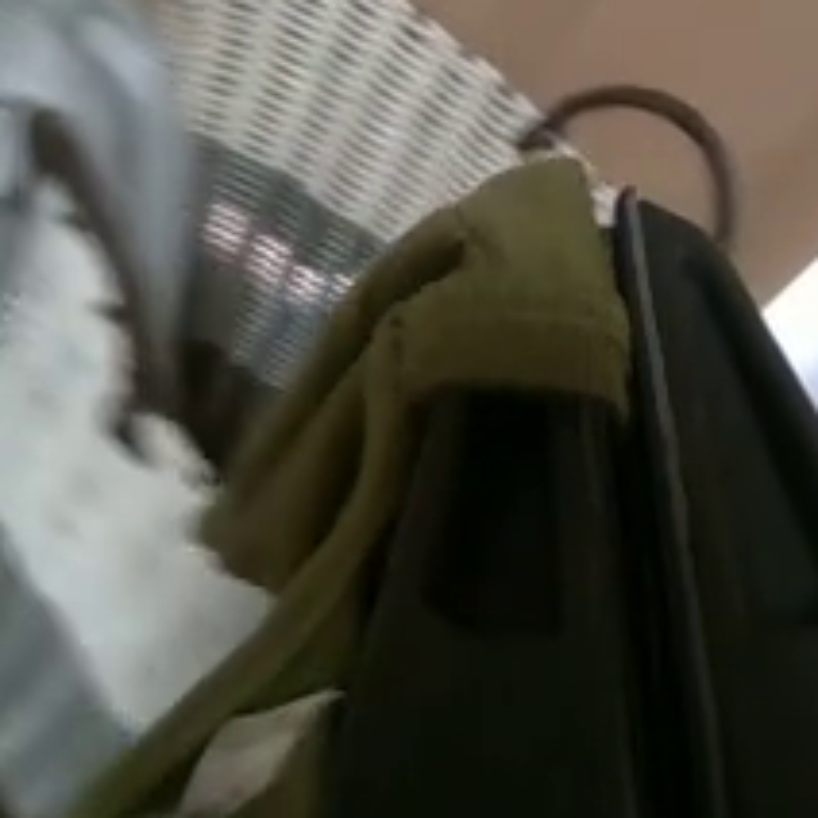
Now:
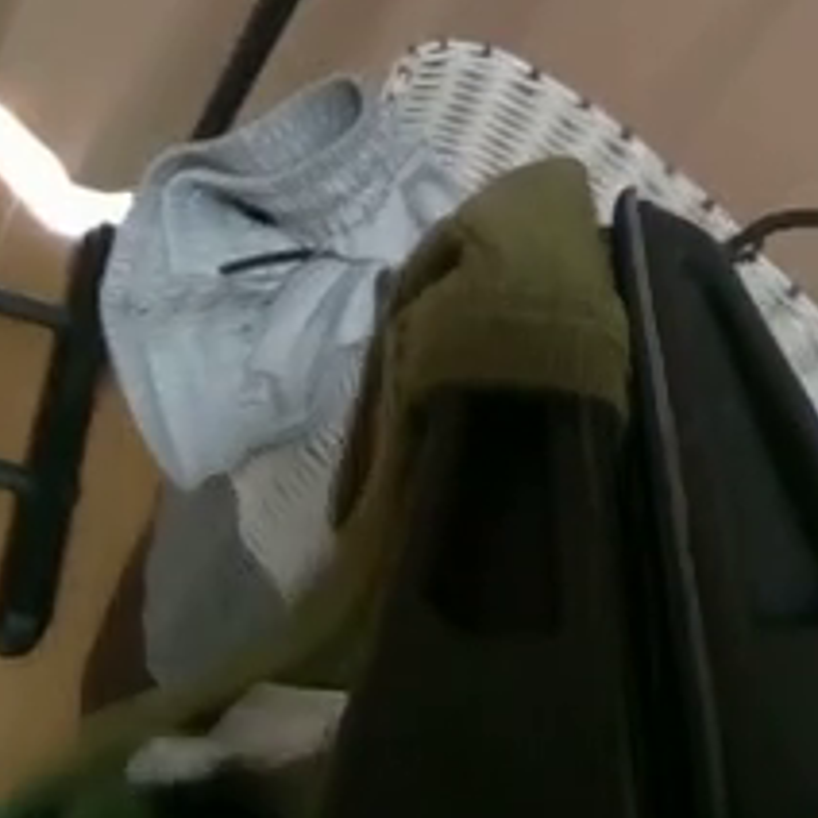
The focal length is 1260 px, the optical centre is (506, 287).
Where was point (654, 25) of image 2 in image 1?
out of view
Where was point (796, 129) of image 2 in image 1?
[675, 57]
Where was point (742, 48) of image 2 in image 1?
out of view
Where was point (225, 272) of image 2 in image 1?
out of view
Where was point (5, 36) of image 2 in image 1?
out of view
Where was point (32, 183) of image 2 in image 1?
out of view
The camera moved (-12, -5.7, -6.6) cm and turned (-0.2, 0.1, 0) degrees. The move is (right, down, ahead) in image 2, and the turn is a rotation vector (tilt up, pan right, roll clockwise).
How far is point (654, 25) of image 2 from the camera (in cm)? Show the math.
Match in image 1: out of view, so can't triangulate
Depth ≈ 105.1 cm
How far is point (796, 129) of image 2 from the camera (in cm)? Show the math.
Match in image 1: (675, 57)
Lens distortion: small
Without the rotation = (675, 57) rotated by (0.2, -0.1, 0) degrees = (673, 53)
Disparity in x = 673 - 796 = -123 px
Pixels from centre = 673 - 506 = 167 px
Depth = (focal length × move right - pixels from centre × move ahead) / disparity = (1260 × (-12) - 167 × (-6.6)) / (-123) = (-15120 - (-1102.2)) / (-123) = -14017.8 / (-123) = 114.0 cm
